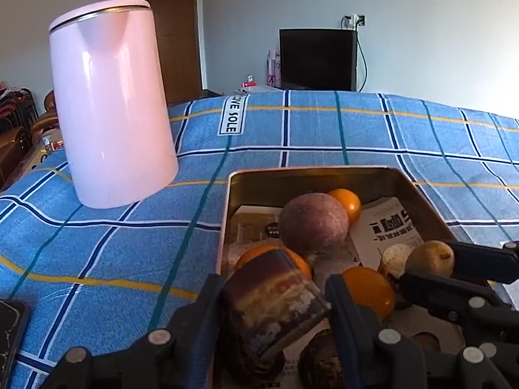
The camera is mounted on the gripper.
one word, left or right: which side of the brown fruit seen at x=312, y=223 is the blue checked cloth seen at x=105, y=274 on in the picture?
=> left
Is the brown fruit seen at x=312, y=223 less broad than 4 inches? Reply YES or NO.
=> YES
